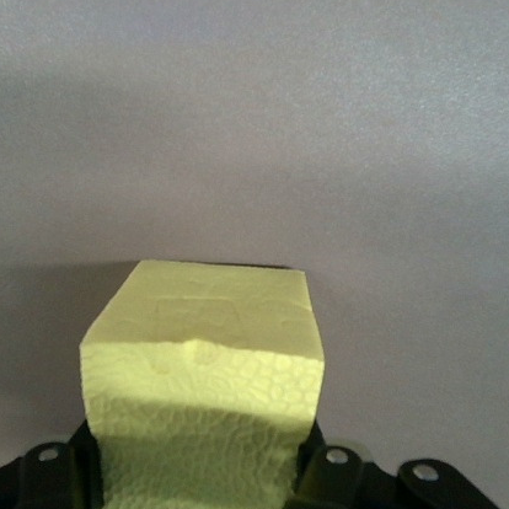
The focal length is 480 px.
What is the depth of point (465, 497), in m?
0.10
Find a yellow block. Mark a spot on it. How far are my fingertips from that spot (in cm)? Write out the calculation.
Where the fingertips would meet: at (206, 427), depth ≈ 16.4 cm
Yellow block: at (203, 353), depth ≈ 11.6 cm
Ahead = object depth - fingertip depth = 11.6 - 16.4 = -4.8 cm
Right of the fingertips ≈ 0.2 cm
Down from the fingertips ≈ -3.7 cm
Straight-line distance = sqrt(ahead^2 + right^2 + down^2) = sqrt((-4.8)^2 + 0.2^2 + (-3.7)^2) = 6.1 cm
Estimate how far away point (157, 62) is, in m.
0.15
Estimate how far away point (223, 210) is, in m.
0.17
